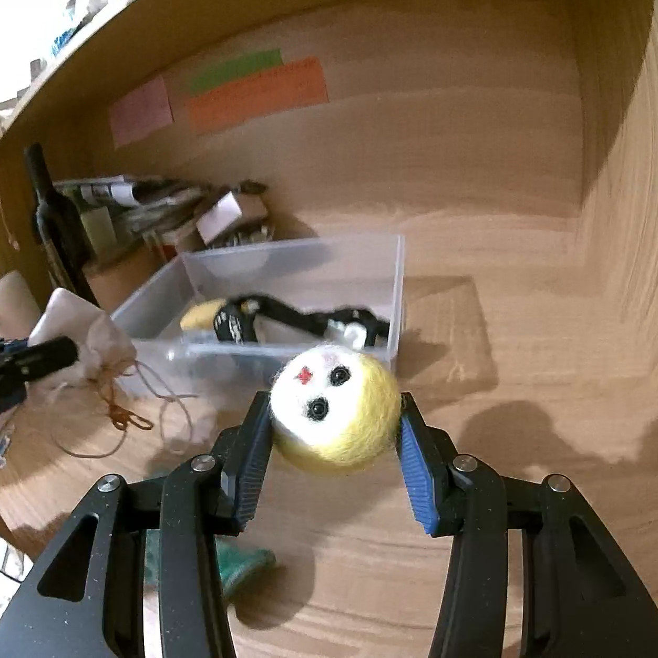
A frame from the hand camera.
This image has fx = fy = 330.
### I'm wondering whether the yellow felt ball toy located at (335, 405) is less wide than 6 centimeters.
Yes

### How far is it from the yellow felt ball toy located at (335, 405) over to the dark wine bottle located at (61, 232), in centimetres?
40.4

